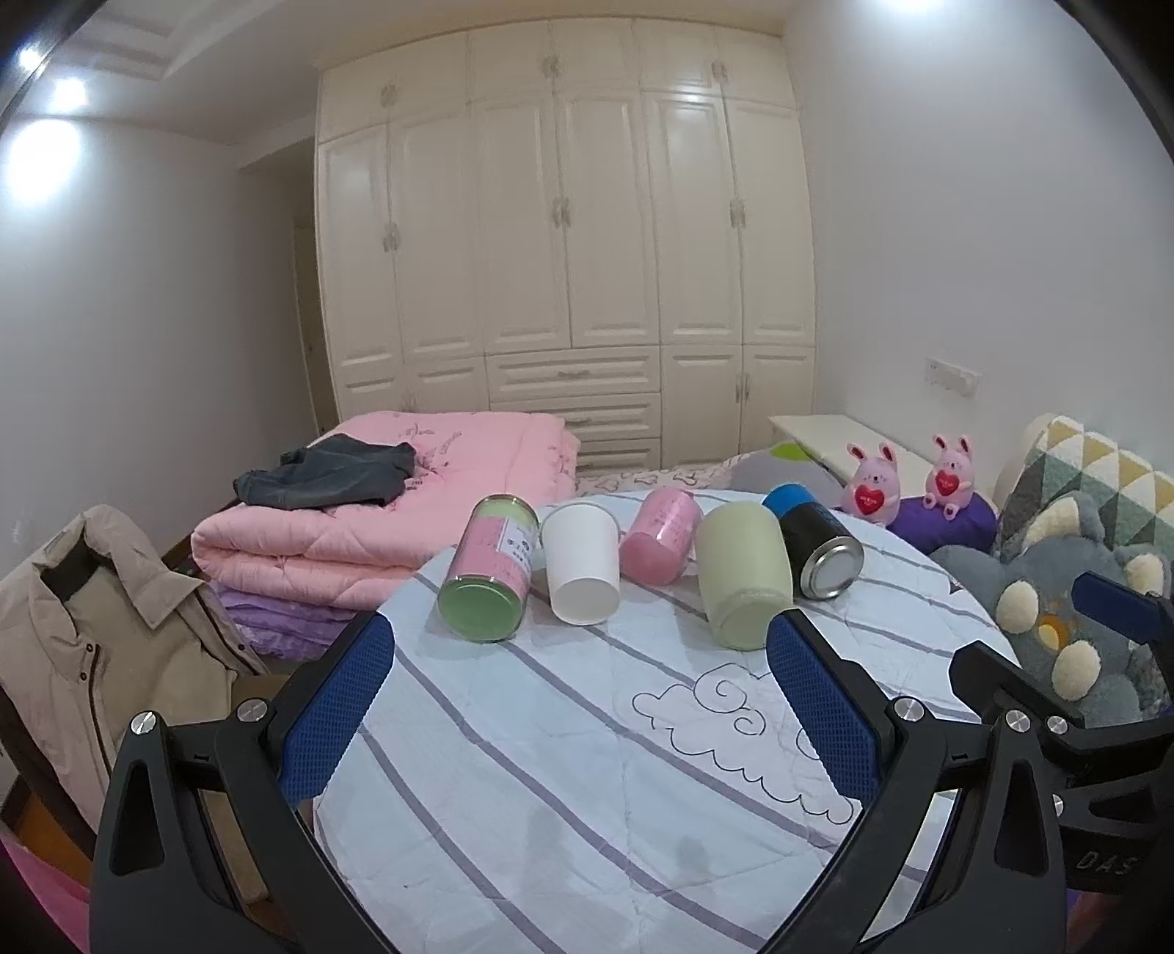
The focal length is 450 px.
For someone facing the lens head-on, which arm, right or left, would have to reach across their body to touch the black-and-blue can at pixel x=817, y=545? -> right
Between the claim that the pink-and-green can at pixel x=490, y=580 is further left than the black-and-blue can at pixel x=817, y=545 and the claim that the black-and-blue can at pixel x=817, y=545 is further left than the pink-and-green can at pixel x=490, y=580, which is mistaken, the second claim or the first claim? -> the second claim
